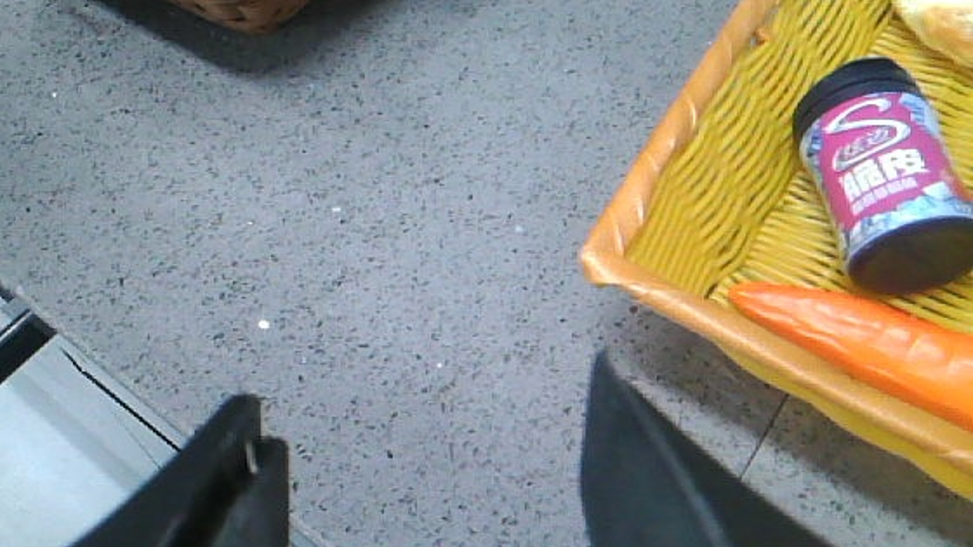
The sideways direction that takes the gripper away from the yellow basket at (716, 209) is left.
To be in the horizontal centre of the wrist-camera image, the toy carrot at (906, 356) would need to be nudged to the left.
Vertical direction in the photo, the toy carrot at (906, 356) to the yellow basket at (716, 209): up.
